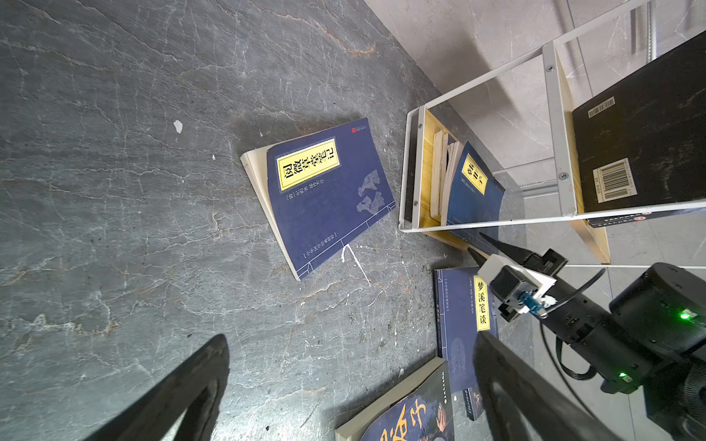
(1) For a person standing opposite the camera and facing it, which side of the label book at (462, 291) is the navy yellow-label book at (327, 181) on from their point of view, right or left?
Solution: right
(2) Moving the navy yellow-label book at (327, 181) and the label book at (462, 291) only sideways so that one eclipses the other as seen from the camera, which does the eclipsing, the label book at (462, 291) or the navy yellow-label book at (327, 181)?
Solution: the navy yellow-label book
(3) If the camera faces along -z, as in OpenGL, which would have the smaller z coordinate, the navy yellow-label book at (327, 181) or the label book at (462, 291)?
Solution: the label book
(4) A person stands opposite the camera, facing it. Is 'reach left from the navy yellow-label book at (327, 181)' the right advice for getting the label book at (462, 291)?
Solution: yes
